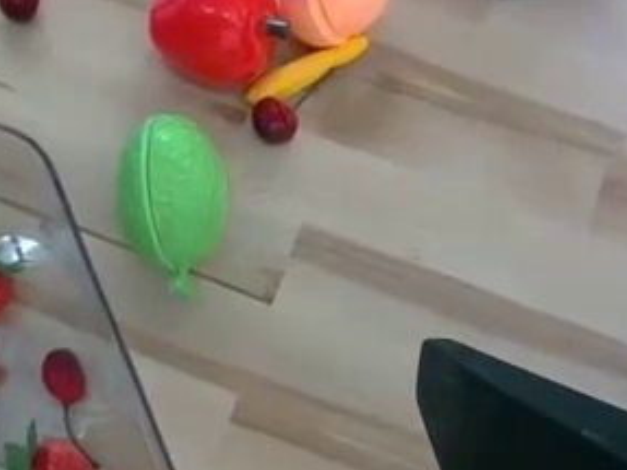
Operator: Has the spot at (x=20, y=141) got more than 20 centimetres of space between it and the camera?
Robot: yep
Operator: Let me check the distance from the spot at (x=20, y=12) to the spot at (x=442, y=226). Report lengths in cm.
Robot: approximately 23.6 centimetres
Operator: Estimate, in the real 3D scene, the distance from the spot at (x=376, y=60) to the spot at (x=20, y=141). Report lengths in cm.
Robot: approximately 18.6 centimetres
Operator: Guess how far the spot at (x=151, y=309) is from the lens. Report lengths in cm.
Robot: approximately 33.0 centimetres
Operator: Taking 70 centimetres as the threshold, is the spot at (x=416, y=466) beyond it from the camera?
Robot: nope
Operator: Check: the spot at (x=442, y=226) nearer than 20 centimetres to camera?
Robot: nope
